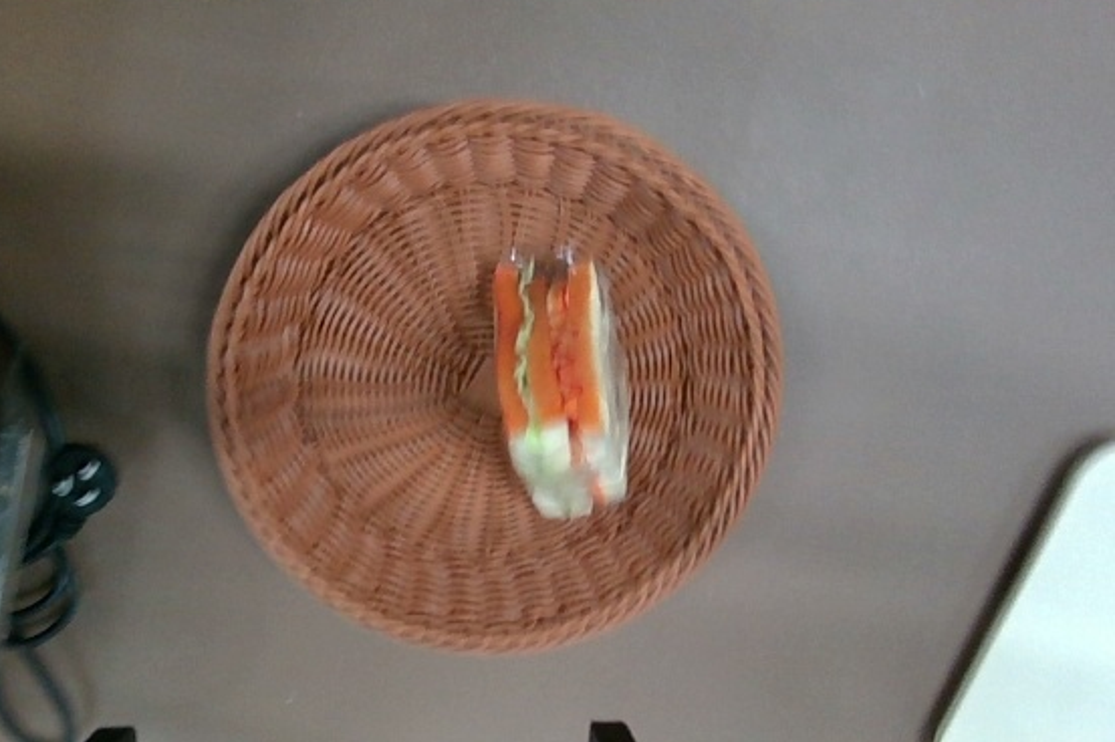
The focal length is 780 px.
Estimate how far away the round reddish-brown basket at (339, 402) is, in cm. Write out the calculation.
Real span ≈ 28.9 cm
Opposite edges: (208, 376), (781, 376)
Span in the image = 781 - 208 = 573 px
Distance = focal length · real span / span in the image = 780 · 28.9 / 573 = 39.3 cm
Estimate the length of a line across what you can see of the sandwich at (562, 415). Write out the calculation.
Real span ≈ 14.1 cm
Opposite edges: (553, 252), (569, 516)
Span in the image = √((569 - 553)² + (516 - 252)²) = 264 px
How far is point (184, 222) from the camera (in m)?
0.414
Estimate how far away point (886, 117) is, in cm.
41.3
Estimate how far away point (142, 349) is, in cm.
43.5
